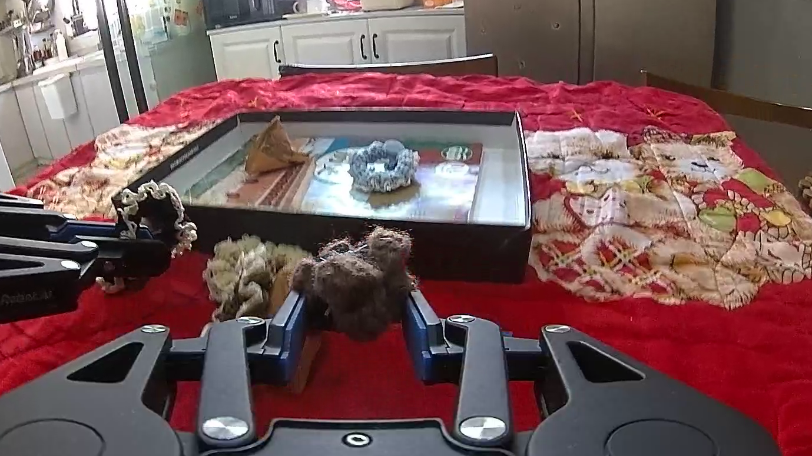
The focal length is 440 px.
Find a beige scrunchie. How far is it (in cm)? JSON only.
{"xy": [241, 276], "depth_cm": 20.1}
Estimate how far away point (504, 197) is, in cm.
32.4
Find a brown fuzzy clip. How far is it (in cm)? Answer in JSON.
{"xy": [359, 283], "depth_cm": 12.9}
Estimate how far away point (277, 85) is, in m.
0.747
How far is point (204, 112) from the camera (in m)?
0.674
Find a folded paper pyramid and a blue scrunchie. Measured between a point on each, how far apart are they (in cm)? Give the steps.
Folded paper pyramid: at (274, 156), depth ≈ 41.1 cm
Blue scrunchie: at (379, 167), depth ≈ 38.5 cm
Gap in the image plane ≈ 9.9 cm
Depth gap = 41.1 - 38.5 = 2.6 cm
Straight-line distance = √(gap in the image plane² + depth gap²) = √(9.9² + 2.6²) = 10.2 cm
